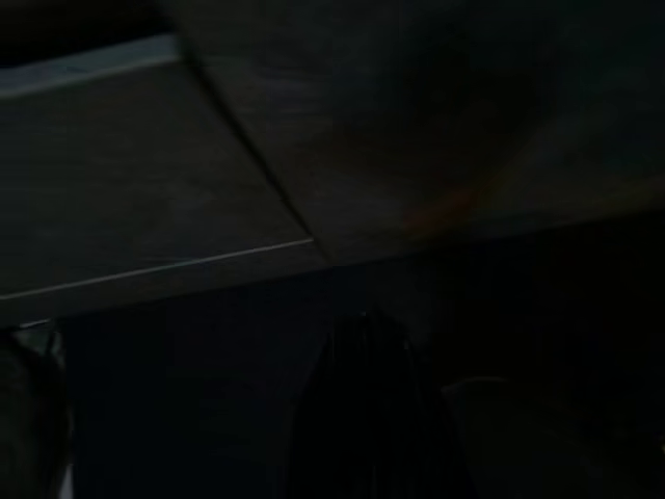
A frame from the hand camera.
(1) For this image, determine the depth of the point at 316,113. (Unit: millimetres) Roughly is fine. Return JSON.
Solution: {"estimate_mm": 128}
(2) Which one is more in the foreground, the point at 86,178 or the point at 259,73? Return JSON.
Solution: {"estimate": "point at 259,73"}
(3) From where this photo was taken, how far away is the point at 264,193? (Unit: millimetres) Roughly is fine. Return JSON.
Solution: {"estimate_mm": 194}
(4) What's the z-distance of the point at 559,87 from the camera? (Unit: millimetres) Roughly is fine. Return JSON.
Solution: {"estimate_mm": 136}
(5) distance from camera to the point at 318,162? (Unit: millimetres) Roughly is fine. Return JSON.
Solution: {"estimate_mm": 167}
